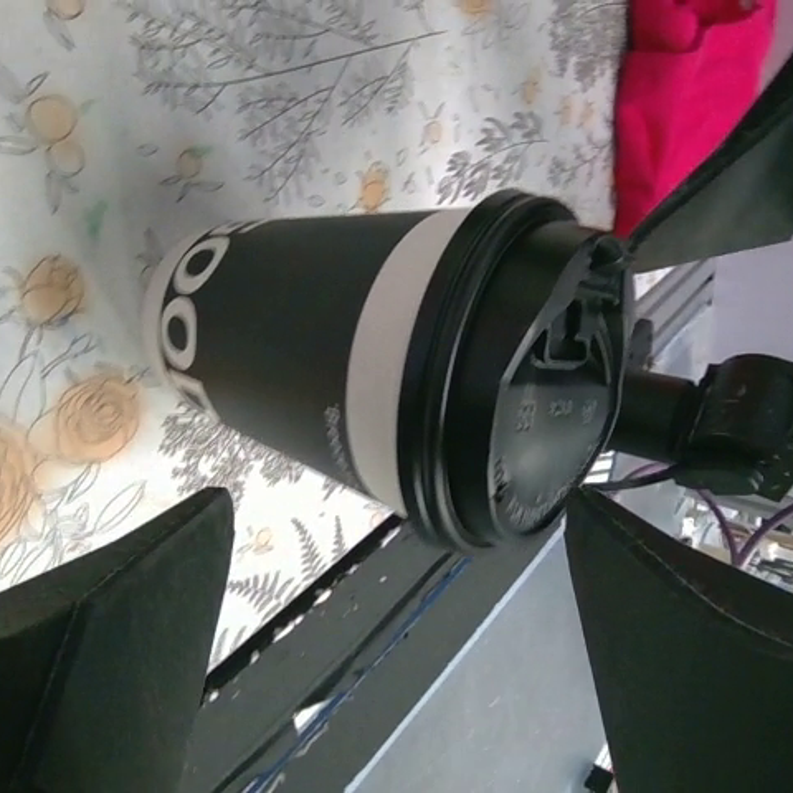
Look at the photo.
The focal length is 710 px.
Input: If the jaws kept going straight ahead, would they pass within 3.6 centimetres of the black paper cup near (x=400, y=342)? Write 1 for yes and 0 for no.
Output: 1
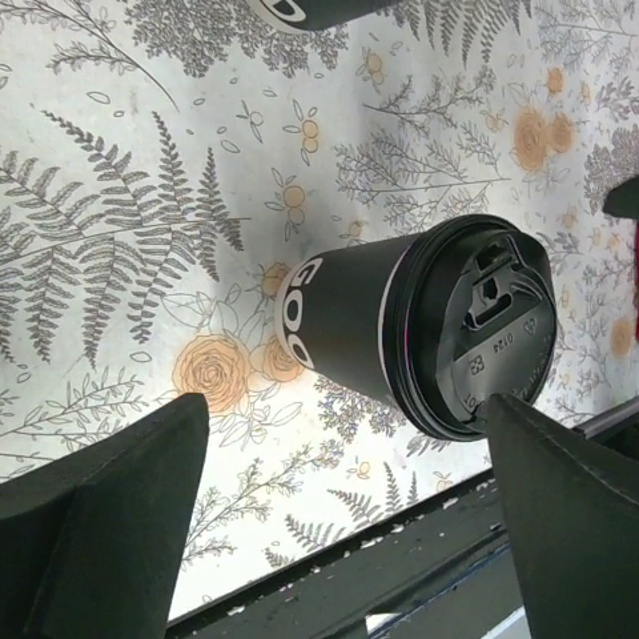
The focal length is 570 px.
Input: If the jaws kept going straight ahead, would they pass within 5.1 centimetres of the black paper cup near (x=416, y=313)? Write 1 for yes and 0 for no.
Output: 1
